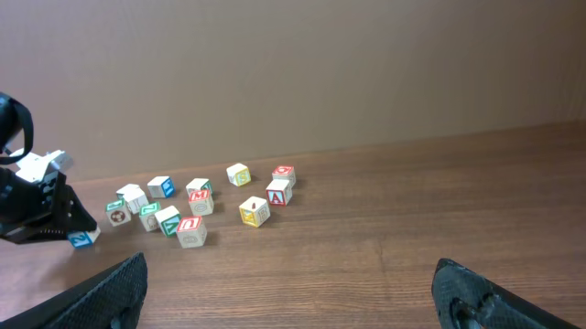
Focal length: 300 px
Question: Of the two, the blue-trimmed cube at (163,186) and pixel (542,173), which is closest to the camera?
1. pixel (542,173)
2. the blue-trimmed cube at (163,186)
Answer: 1

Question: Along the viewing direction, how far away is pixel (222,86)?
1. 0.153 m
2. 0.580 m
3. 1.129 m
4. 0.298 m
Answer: 2

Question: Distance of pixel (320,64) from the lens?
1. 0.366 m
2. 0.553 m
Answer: 2

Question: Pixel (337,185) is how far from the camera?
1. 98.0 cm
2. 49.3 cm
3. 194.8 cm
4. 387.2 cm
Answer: 2

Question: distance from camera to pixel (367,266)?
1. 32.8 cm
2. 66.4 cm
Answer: 1

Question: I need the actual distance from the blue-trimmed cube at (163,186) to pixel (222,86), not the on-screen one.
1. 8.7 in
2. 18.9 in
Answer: 1

